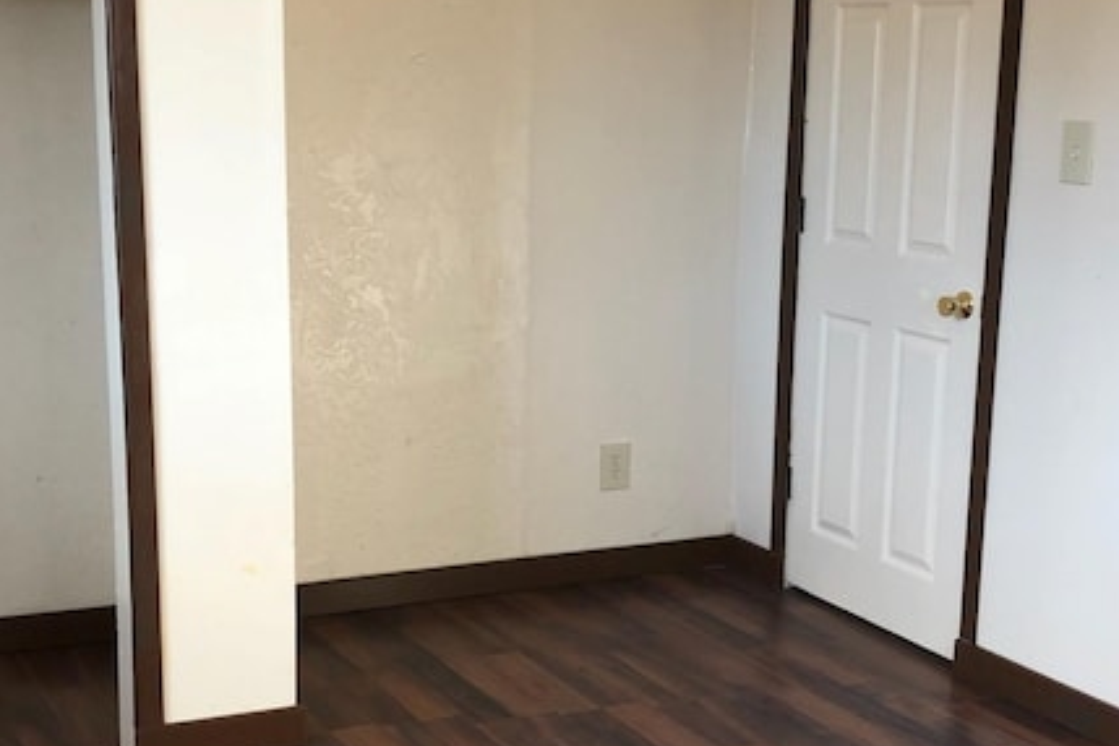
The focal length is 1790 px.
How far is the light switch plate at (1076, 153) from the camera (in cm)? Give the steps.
Endpoints: (1079, 120), (1075, 186)
True size: about 14.7 cm
Apparent size = sqrt((1079 - 1075)^2 + (186 - 120)^2) = 66 px
Depth = focal length * true size / apparent size = 1790 * 14.7 / 66 = 398.7 cm
